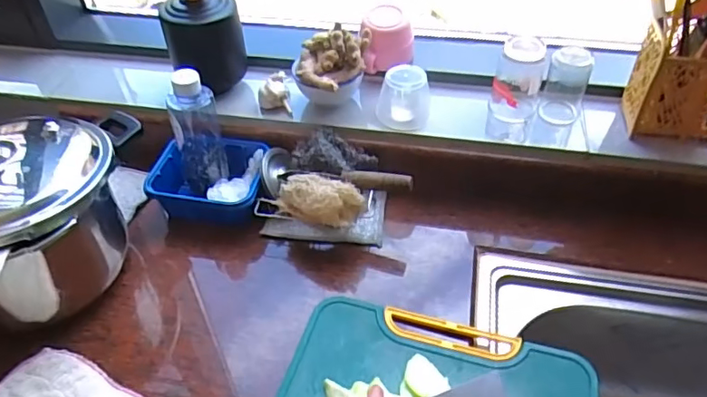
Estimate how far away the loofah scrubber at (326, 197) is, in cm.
64.6
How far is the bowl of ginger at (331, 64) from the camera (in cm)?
70.6
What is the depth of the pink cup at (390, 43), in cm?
75.9
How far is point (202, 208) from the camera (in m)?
0.698
